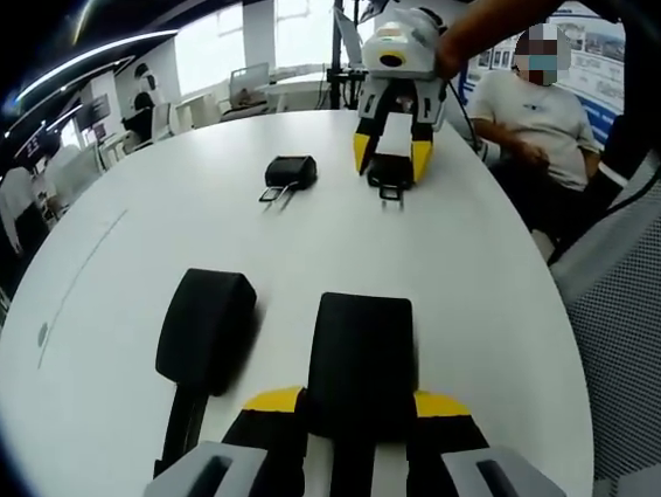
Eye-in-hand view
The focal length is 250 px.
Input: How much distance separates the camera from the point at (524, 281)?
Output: Looks like 0.162 meters.
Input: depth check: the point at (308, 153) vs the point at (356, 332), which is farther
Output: the point at (308, 153)
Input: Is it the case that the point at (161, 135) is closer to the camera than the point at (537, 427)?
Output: nope
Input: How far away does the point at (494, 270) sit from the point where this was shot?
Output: Close to 0.173 meters.
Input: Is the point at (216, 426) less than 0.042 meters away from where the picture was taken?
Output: nope
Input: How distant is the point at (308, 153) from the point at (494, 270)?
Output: Around 0.294 meters.
